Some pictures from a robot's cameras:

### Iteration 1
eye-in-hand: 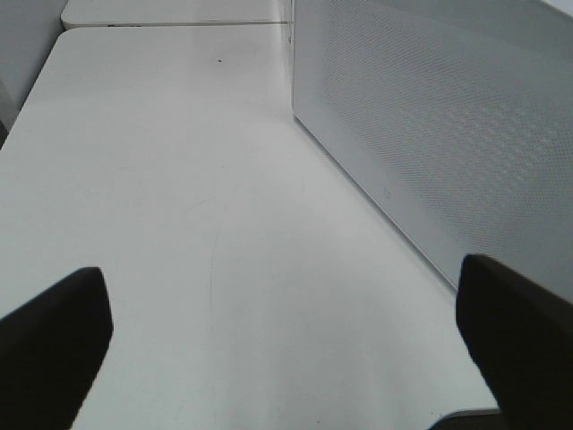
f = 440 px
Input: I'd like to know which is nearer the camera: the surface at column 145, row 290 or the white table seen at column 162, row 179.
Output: The surface at column 145, row 290
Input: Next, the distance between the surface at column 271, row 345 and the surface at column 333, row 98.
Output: Approximately 24.8 cm
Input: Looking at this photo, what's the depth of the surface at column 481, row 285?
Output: Approximately 10.7 cm
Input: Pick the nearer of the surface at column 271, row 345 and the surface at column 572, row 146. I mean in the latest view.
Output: The surface at column 572, row 146

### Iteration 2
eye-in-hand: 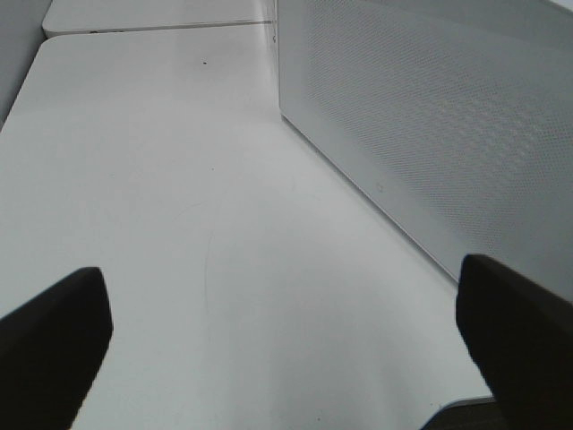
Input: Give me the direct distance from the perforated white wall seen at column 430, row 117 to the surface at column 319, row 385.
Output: Approximately 22.3 cm
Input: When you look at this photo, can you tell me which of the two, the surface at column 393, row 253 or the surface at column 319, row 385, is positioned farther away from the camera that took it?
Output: The surface at column 393, row 253
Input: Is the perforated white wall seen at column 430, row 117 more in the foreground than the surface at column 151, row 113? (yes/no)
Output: Yes
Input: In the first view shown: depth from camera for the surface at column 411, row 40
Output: Approximately 32.5 cm
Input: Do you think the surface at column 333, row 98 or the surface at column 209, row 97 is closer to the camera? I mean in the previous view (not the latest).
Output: The surface at column 333, row 98
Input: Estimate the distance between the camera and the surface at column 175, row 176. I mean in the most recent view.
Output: Approximately 49.5 cm
